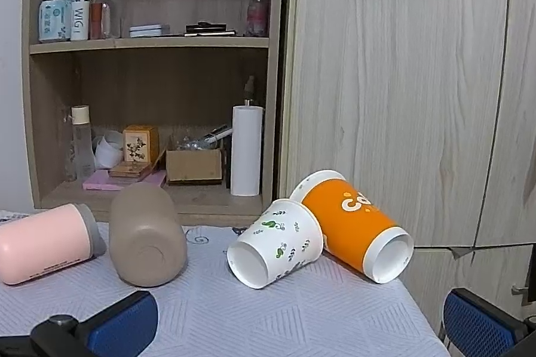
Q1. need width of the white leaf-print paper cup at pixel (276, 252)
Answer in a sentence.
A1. To grasp the white leaf-print paper cup at pixel (276, 252), the gripper must open about 62 mm.

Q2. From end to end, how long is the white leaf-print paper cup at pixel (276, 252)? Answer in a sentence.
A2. The length of the white leaf-print paper cup at pixel (276, 252) is about 98 mm.

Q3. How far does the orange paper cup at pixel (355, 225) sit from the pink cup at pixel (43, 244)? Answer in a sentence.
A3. The distance separating the pink cup at pixel (43, 244) and the orange paper cup at pixel (355, 225) is roughly 314 mm.

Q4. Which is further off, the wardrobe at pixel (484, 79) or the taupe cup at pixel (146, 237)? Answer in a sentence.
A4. In terms of distance to the camera, between the wardrobe at pixel (484, 79) and the taupe cup at pixel (146, 237) the larger belongs to the wardrobe.

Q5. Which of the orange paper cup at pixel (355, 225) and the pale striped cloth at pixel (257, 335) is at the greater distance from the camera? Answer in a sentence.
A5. For the orange paper cup at pixel (355, 225) versus the pale striped cloth at pixel (257, 335), the deeper object is the orange paper cup.

